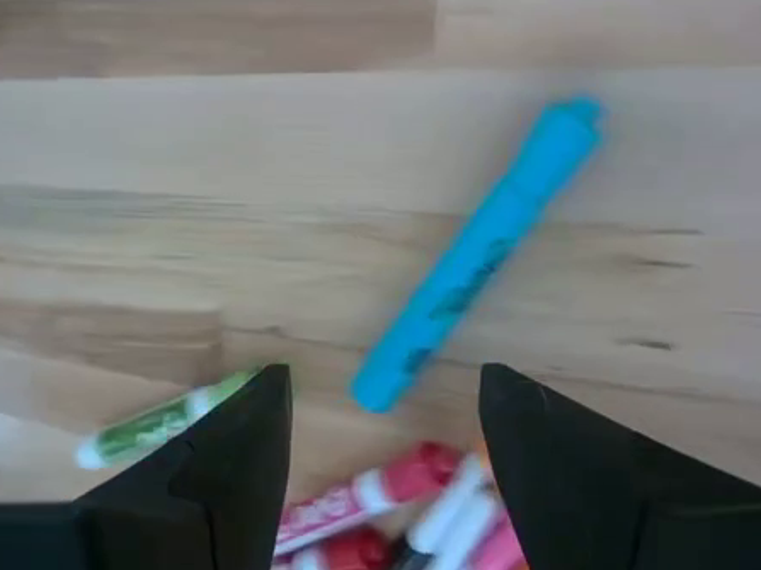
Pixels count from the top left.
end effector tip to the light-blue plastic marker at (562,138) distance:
0.085 m
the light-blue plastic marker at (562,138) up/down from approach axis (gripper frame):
up: 0.041 m
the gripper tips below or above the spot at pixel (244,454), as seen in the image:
above
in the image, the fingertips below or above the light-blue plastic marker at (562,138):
below
